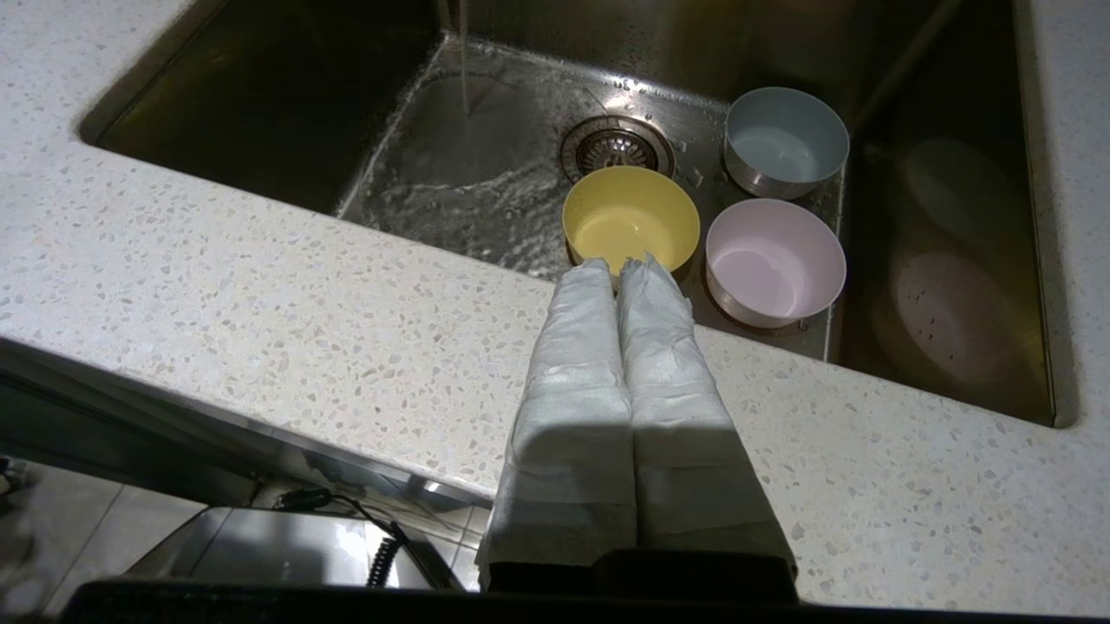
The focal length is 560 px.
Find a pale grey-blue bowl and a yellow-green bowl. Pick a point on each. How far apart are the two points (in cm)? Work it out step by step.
Pale grey-blue bowl: at (786, 140), depth ≈ 56.2 cm
Yellow-green bowl: at (630, 217), depth ≈ 51.9 cm
Gap in the image plane ≈ 18.6 cm
Depth gap = 56.2 - 51.9 = 4.3 cm
Distance = sqrt(gap in the image plane^2 + depth gap^2) = sqrt(18.6^2 + 4.3^2) = 19.1 cm
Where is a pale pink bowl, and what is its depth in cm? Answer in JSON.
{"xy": [774, 262], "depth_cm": 50.7}
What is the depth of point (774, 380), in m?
0.24
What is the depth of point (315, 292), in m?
0.24
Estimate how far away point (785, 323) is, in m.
0.46
